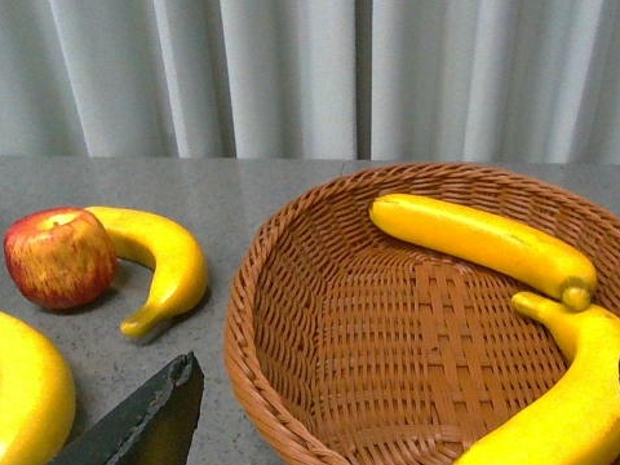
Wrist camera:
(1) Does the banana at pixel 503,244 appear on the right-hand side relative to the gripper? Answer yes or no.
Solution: Yes.
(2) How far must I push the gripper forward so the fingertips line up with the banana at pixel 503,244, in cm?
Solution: 25.0 centimeters in the pointing direction.
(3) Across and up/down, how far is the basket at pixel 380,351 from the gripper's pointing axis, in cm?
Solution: Move 0.9 centimeters to the right and 14.8 centimeters down.
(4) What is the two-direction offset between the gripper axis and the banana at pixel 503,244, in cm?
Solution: To line the gripper up with the banana at pixel 503,244 in its own frame, it should move 10.0 centimeters to the right and 11.3 centimeters down.
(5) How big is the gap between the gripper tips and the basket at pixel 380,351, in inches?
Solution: My estimate: 9.0 inches.
